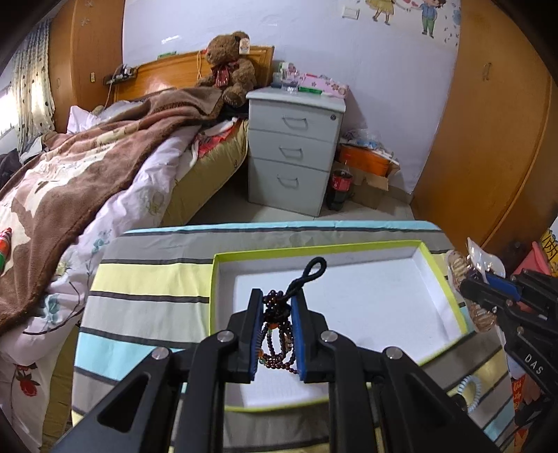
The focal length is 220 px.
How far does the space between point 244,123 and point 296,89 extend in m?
0.308

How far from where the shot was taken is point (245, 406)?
0.142 m

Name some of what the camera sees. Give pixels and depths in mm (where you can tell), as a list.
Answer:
- dark red bead bracelet (275, 343)
- light blue spiral hair tie (469, 392)
- striped cloth (146, 278): 220 mm
- bed (87, 174)

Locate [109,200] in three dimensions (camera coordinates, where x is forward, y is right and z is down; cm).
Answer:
(38.4, -38.9, -9.1)

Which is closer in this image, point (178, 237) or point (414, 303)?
point (414, 303)

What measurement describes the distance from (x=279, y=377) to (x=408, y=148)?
1415 millimetres

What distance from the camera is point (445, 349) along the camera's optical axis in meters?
0.158

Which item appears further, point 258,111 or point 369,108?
point 369,108

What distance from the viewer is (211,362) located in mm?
63

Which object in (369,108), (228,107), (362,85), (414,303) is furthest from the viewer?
(369,108)

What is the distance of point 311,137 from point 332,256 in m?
0.717

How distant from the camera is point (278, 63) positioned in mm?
926

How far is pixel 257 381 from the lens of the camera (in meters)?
0.159

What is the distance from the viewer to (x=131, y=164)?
19.76 inches

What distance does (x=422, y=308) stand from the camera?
21.8 cm

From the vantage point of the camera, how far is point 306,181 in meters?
0.965

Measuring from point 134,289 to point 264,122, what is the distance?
81.8 cm

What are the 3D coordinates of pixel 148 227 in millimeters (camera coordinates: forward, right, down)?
(435, -295, -29)
